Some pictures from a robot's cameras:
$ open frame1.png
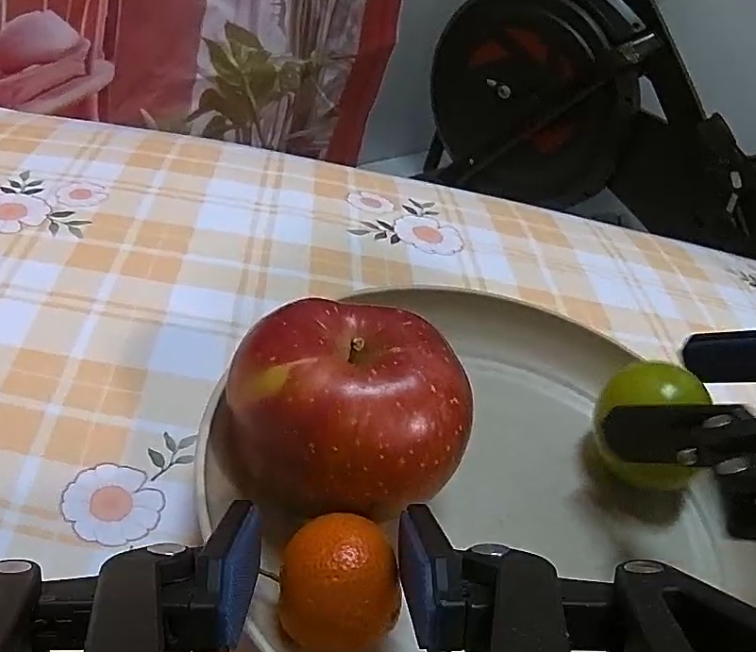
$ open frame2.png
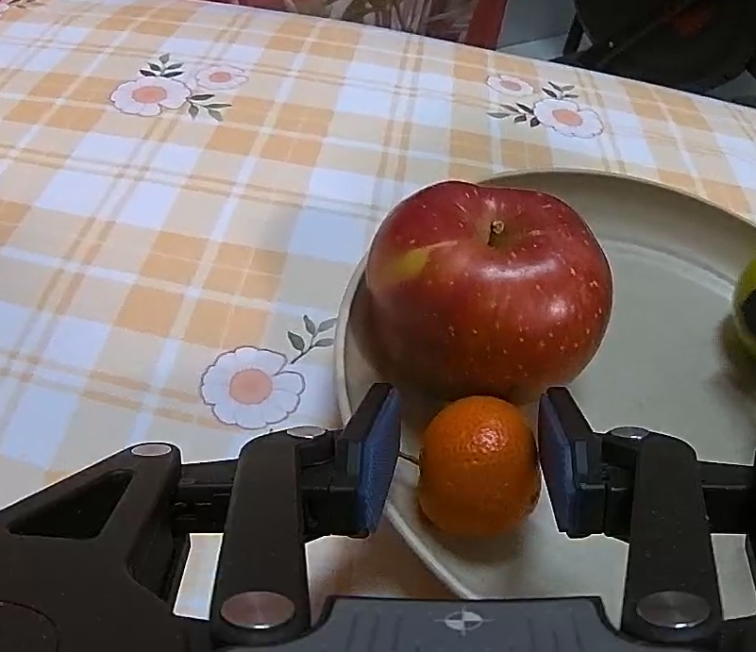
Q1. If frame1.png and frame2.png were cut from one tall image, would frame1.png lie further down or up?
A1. up

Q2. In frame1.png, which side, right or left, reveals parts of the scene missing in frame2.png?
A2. right

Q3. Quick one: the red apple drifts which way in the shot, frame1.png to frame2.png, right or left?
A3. right

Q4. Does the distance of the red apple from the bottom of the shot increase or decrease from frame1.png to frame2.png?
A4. increase

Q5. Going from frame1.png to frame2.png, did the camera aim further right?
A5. no

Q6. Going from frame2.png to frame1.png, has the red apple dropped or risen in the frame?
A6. dropped

